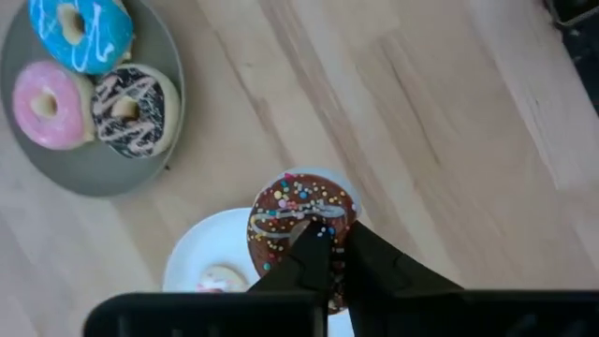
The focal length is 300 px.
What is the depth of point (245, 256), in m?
0.294
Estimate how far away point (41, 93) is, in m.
0.277
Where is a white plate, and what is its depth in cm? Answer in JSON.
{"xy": [212, 243], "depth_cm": 29.4}
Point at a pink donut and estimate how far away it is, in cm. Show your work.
Pixel: (52, 92)
Edges: (53, 63), (53, 149)
Apparent size = 149 - 63 = 86 px
True size ~ 8.0 cm
Depth = focal length * true size / apparent size = 300 * 8.0 / 86 = 27.9 cm
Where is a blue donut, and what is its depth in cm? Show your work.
Pixel: (90, 52)
Edges: (39, 37), (132, 37)
Apparent size = 132 - 39 = 93 px
True size ~ 7.7 cm
Depth = focal length * true size / apparent size = 300 * 7.7 / 93 = 24.8 cm
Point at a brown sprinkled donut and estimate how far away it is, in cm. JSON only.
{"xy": [306, 197], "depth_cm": 9.8}
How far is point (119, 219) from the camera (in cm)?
31.9
